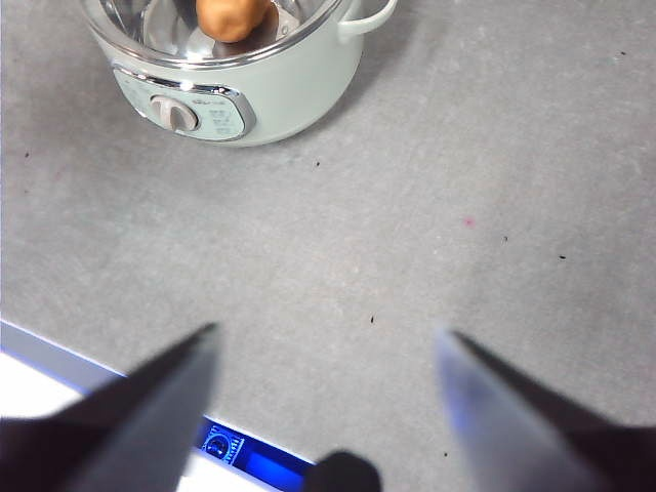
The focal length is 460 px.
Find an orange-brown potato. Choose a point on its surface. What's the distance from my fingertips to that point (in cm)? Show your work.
Where the fingertips would meet: pixel (335, 333), depth: about 13.4 cm
Orange-brown potato: pixel (227, 21), depth: about 39.7 cm
Ahead = object depth - fingertip depth = 39.7 - 13.4 = 26.3 cm
Right of the fingertips: about -9.3 cm
Down from the fingertips: about -21.7 cm
Distance = sqrt(ahead^2 + right^2 + down^2) = sqrt(26.3^2 + (-9.3)^2 + (-21.7)^2) = 35.3 cm
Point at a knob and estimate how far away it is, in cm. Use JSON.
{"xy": [176, 115], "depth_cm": 38.4}
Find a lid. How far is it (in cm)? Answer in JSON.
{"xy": [158, 31], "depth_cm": 44.7}
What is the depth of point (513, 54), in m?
0.50
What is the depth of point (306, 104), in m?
0.42
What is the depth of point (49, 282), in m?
0.44
